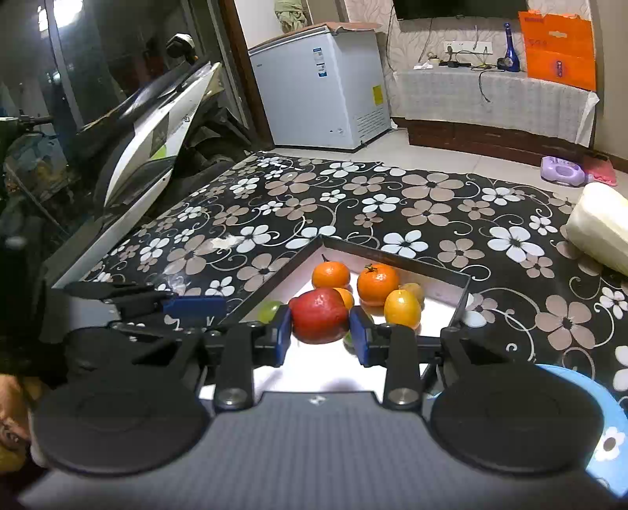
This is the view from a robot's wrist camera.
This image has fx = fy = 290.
Judging by eye, the cloth-draped counter at pixel (x=490, y=104) is 127 cm from the camera.
The scene depth at the spot at (x=529, y=350) is 19 cm.
In this image, the depth of the spot at (x=159, y=257) is roughly 46 cm.
Measured from the camera, the farther of the spot at (x=544, y=313) and the spot at (x=361, y=44) is the spot at (x=361, y=44).
Relative to the camera, the spot at (x=143, y=22) sits at a depth of 136 cm.
Ranking the spot at (x=234, y=411) and the spot at (x=374, y=387) by depth, the farther comes out as the spot at (x=374, y=387).
